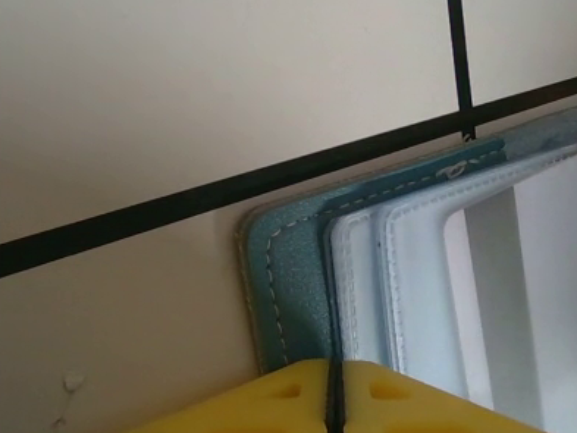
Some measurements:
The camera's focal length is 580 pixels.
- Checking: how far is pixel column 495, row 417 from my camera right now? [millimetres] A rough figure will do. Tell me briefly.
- I'd estimate 71 mm.
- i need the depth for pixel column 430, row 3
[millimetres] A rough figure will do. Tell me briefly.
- Maybe 102 mm.
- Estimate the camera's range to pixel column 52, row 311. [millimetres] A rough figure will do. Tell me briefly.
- It's 76 mm away.
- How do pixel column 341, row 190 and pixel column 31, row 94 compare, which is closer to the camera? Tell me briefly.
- It looks like pixel column 31, row 94 is nearer.
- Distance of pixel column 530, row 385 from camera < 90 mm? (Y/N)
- N
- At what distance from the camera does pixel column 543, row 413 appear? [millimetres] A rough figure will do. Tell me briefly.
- 120 mm, roughly.
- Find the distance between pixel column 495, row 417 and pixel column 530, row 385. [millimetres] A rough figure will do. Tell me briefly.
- Best guess: 52 mm.
